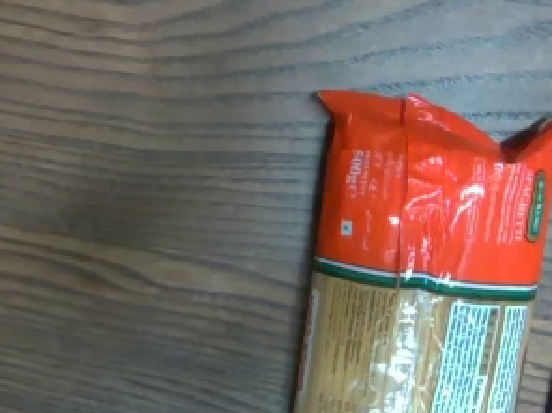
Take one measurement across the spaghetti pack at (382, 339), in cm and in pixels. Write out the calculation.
Actual size ≈ 8.1 cm
Opposite edges: (303, 331), (525, 354)
Size in the image = √((525 − 303)² + (354 − 331)²) = 223 px
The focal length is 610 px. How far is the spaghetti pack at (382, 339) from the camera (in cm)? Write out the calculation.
Depth = focal length × actual size / size in the image = 610 × 8.1 / 223 = 22.2 cm
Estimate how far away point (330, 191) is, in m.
0.224
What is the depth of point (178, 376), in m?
0.254
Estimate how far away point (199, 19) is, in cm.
23.7
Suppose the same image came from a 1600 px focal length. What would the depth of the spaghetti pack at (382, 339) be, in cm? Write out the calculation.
Depth = focal length × actual size / size in the image = 1600 × 8.1 / 223 = 58.1 cm
